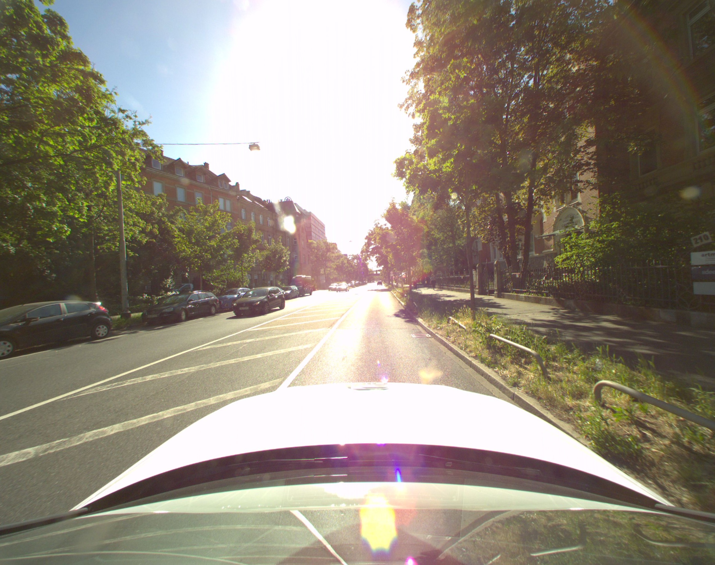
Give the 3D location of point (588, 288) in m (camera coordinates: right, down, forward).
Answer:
(7.20, 0.24, 8.54)

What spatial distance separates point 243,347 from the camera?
654 cm

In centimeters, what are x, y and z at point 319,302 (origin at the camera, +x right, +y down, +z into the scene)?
(-339, 167, 2123)

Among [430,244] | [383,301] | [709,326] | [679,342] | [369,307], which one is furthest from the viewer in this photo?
[383,301]

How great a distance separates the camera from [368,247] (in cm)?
5358

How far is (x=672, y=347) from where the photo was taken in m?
4.25

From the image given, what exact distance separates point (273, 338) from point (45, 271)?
16431mm

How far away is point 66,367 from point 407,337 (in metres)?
7.68

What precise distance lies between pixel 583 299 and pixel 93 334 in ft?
53.6

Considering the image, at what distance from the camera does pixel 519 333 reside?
528 cm

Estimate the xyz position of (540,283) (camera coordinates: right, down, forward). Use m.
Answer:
(8.01, 0.11, 12.02)

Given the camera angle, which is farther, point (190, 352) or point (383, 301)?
point (383, 301)

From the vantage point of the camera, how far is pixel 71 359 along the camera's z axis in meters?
6.36

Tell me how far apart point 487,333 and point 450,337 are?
137 cm

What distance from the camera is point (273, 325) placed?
10.1 m

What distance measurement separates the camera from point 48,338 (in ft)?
26.6

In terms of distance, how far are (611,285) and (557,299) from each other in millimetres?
1621

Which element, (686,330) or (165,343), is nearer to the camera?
(686,330)

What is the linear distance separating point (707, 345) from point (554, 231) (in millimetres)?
14612

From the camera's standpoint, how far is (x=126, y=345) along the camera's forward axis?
26.0 feet

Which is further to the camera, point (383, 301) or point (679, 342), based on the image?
point (383, 301)

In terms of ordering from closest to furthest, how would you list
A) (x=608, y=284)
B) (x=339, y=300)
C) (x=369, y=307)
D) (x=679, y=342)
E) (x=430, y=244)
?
(x=679, y=342) → (x=608, y=284) → (x=369, y=307) → (x=430, y=244) → (x=339, y=300)

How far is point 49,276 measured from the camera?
14501 mm
